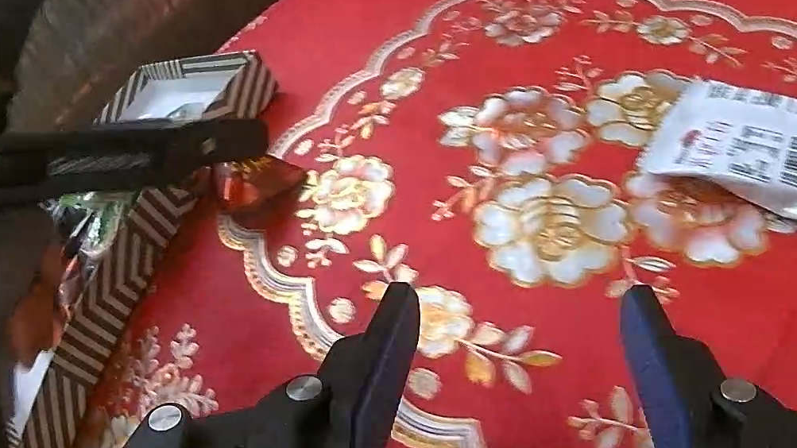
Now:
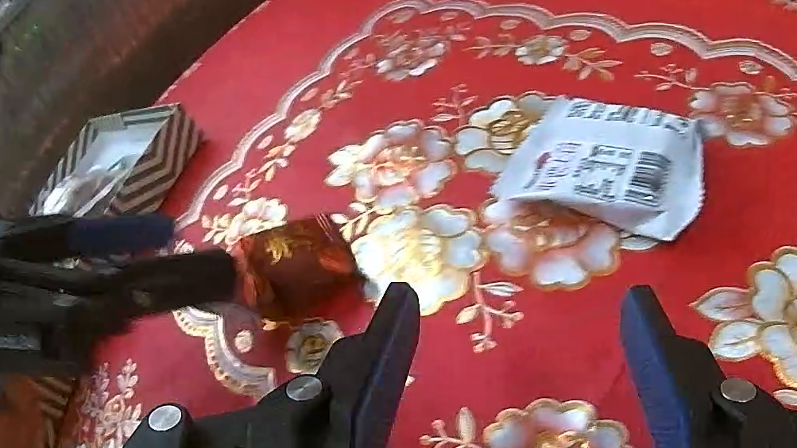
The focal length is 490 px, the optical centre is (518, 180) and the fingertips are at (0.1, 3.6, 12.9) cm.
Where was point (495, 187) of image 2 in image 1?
[641, 161]
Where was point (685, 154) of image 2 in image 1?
out of view
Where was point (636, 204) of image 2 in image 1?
[792, 187]
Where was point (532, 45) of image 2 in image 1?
[654, 25]
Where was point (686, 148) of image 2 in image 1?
out of view
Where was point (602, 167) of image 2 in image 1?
[755, 148]
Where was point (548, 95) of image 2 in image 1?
[679, 75]
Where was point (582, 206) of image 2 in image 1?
[735, 185]
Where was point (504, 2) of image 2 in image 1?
out of view
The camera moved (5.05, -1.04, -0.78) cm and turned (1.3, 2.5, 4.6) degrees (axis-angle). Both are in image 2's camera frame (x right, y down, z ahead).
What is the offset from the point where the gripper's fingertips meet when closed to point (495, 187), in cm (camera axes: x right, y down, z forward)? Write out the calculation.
Match in image 1: (641, 161)
Lens distortion: small
With the camera's turn undone = (641, 161) rotated by (-1.3, -2.5, -4.6) degrees = (617, 163)
Disparity in x = 617 - 495 = 122 px
Pixels from centre = 617 - 518 = 99 px
Depth = (focal length × move right - pixels from centre × move ahead) / disparity = (490 × 5.05 - 99 × (-0.78)) / 122 = (2474.5 - (-77.22)) / 122 = 2551.72 / 122 = 20.9 cm
Right of the camera = (x - centre x) × depth / focal length = (495 - 518) × 20.9 / 490 = -1.0 cm
Down from the camera = (y - centre y) × depth / focal length = (187 - 180) × 20.9 / 490 = 0.3 cm
Offset = (right, down, depth) - fingertips = (-1.0, 0.3, 20.9) - (0.1, 3.6, 12.9) = (-1.1, -3.3, 8.0) cm
If I closed now, would that point be between the fingertips? no
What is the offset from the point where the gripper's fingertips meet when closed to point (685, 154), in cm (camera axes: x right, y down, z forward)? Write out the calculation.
Match in image 1: out of view, so can't triangulate
Depth ≈ 17.7 cm
Right of the camera ≈ 6.3 cm
Down from the camera ≈ -1.0 cm
Offset = (right, down, depth) - fingertips = (6.3, -1.0, 17.7) - (0.1, 3.6, 12.9) = (6.2, -4.6, 4.8) cm
If I closed now, would that point be between the fingertips? no
